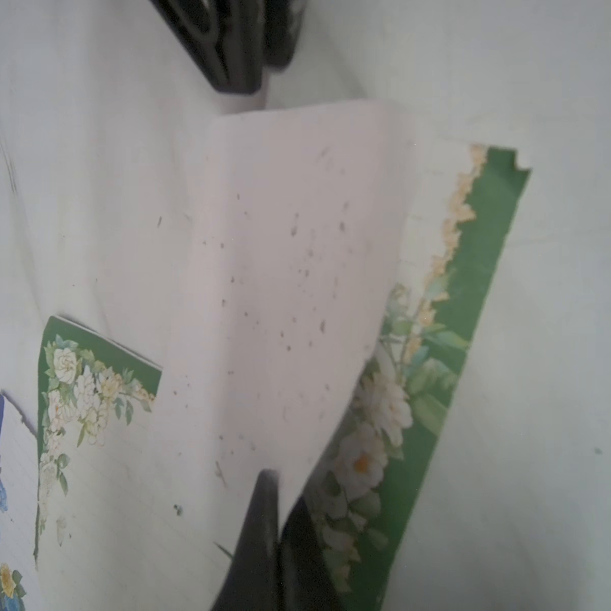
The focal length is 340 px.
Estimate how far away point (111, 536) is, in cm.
14.7
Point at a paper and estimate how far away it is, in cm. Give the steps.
Location: (303, 196)
Edges: (228, 548), (321, 106)
Apparent span = √((321 - 228)² + (548 - 106)²) = 452 px
Actual span ≈ 12.4 cm
Distance from the camera = focal length · actual span / apparent span = 340 · 12.4 / 452 = 9.3 cm
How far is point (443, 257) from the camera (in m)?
0.076
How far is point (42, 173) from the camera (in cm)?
17.3
